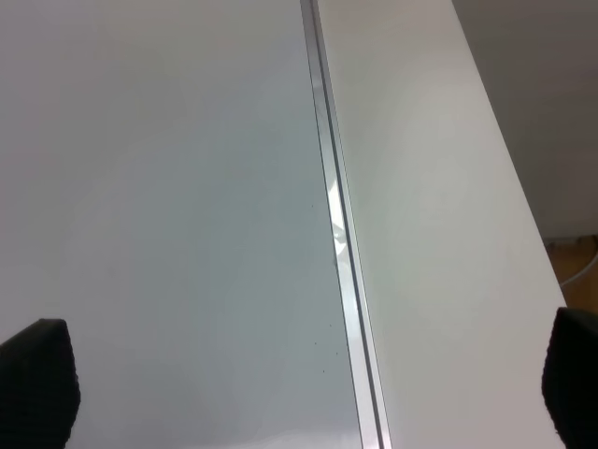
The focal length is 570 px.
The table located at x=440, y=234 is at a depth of 0.52m.
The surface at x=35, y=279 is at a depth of 0.45m.
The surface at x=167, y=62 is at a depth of 0.63m.
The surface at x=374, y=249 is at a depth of 0.51m.
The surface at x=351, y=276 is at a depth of 0.49m.
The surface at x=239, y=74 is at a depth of 0.63m.
